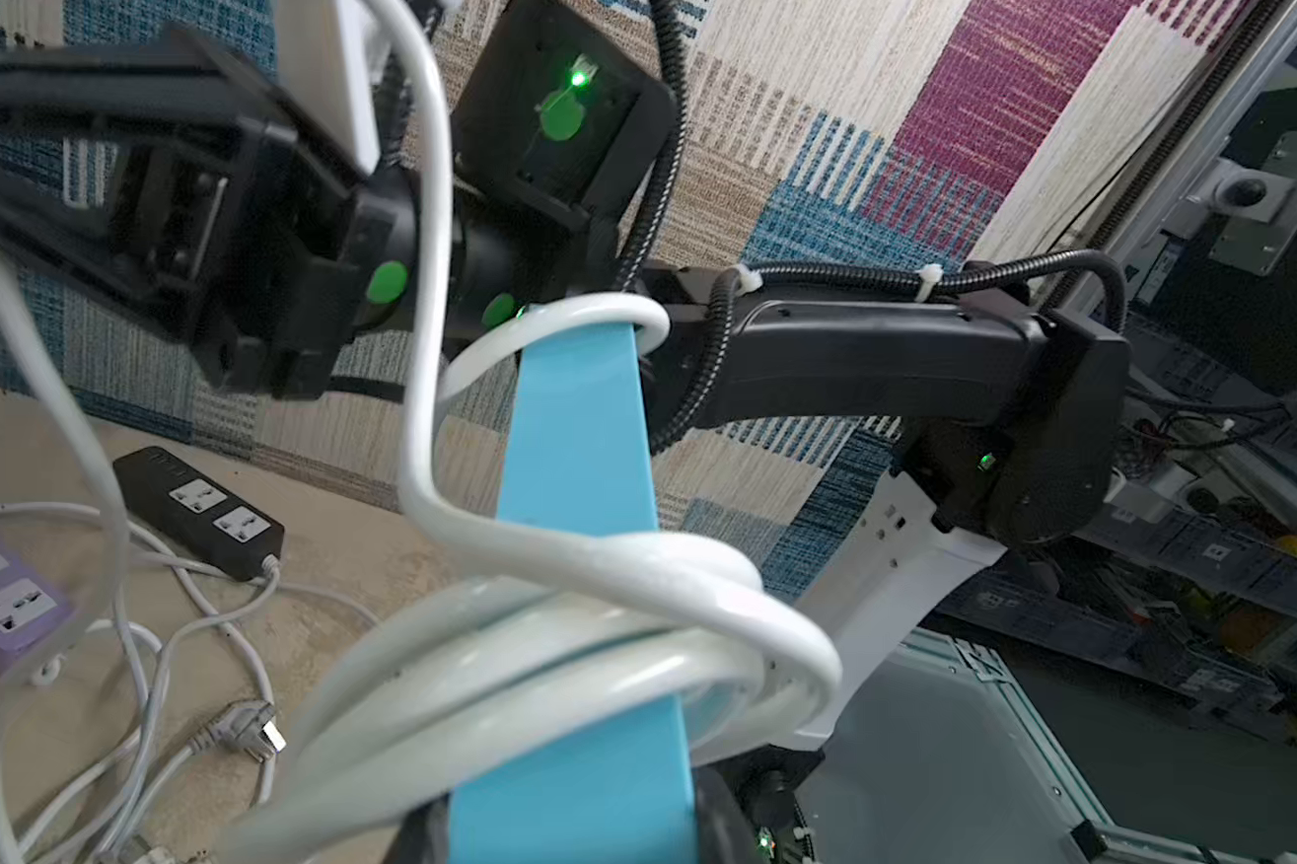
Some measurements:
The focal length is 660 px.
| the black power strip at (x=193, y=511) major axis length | 16.0 cm |
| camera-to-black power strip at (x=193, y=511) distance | 56.9 cm |
